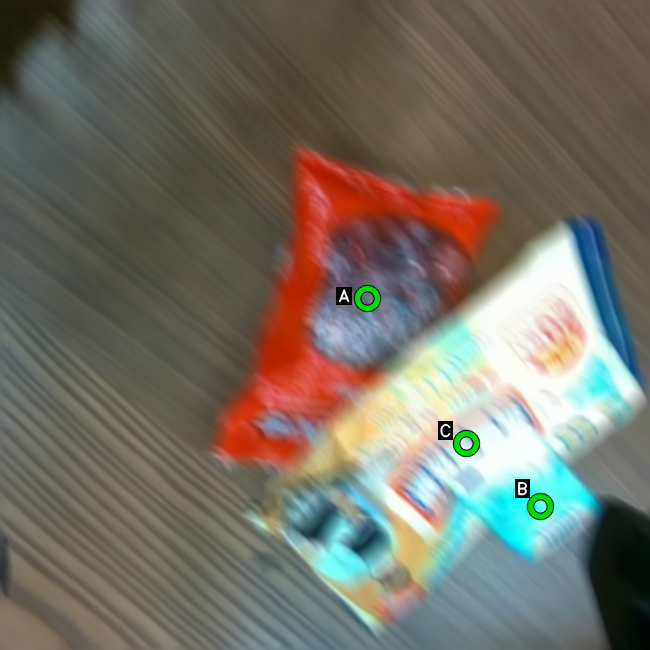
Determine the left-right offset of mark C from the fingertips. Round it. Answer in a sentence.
The left/right gap between the gripper fingers and mark C measures 9 centimeters to the right.

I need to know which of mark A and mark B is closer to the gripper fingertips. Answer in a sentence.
Of mark A and mark B, the one closer to the gripper's fingertips is mark A.

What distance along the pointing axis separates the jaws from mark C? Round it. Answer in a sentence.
The approach-axis offset between the TCP and mark C is 17 centimeters.

